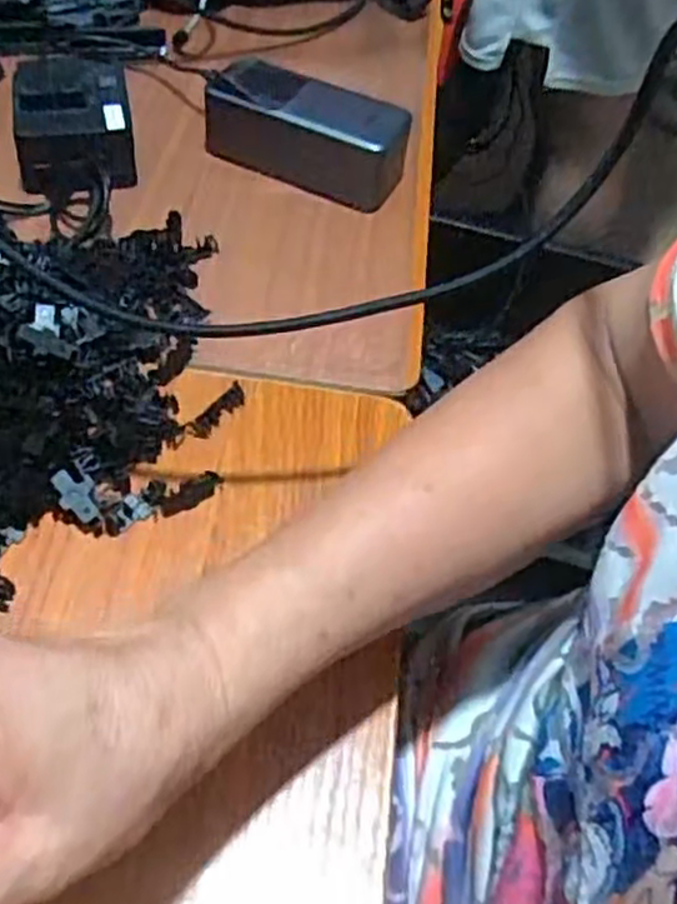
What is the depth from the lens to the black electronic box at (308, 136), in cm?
56.5
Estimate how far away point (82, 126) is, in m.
0.523
